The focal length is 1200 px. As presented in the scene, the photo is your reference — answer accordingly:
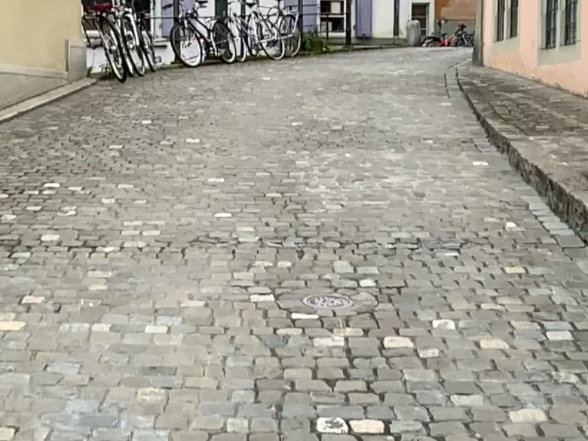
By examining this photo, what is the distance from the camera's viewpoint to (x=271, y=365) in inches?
150

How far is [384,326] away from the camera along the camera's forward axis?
4212mm

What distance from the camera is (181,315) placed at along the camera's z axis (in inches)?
169

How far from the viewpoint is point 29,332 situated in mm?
4065
